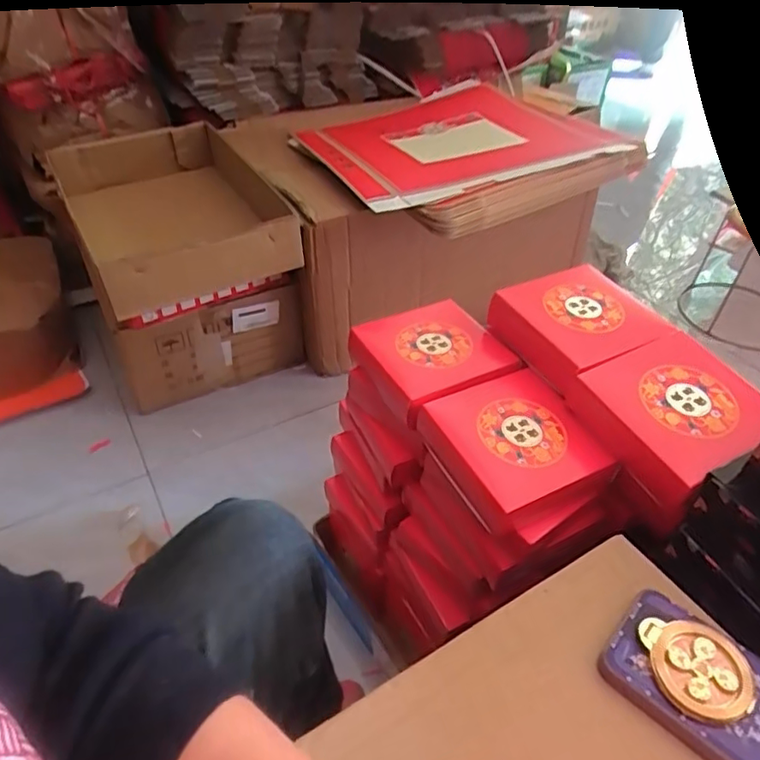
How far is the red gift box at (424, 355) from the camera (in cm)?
60.6
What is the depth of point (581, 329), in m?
0.560
